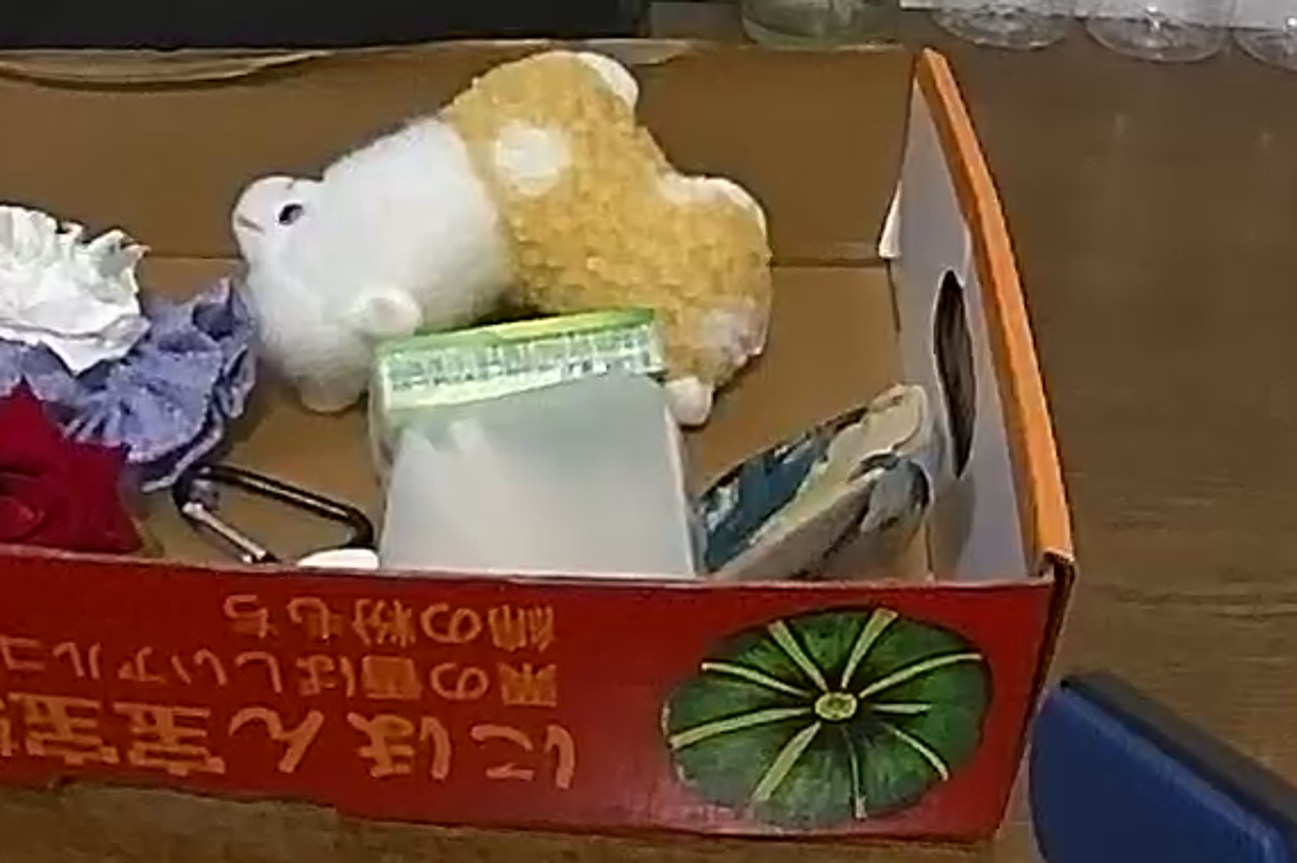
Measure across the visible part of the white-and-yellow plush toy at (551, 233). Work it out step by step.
True span ≈ 13.9 cm
Edges: (234, 222), (768, 242)
Span in the image = √((768 − 234)² + (242 − 222)²) = 534 px
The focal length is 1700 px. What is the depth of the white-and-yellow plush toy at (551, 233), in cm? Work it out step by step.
Depth = focal length × true span / span in the image = 1700 × 13.9 / 534 = 44.3 cm
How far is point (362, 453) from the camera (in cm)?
43.5
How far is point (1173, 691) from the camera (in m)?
0.347
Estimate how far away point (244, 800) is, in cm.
33.5
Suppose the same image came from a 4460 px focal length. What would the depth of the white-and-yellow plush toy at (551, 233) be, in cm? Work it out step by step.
Depth = focal length × true span / span in the image = 4460 × 13.9 / 534 = 116.1 cm
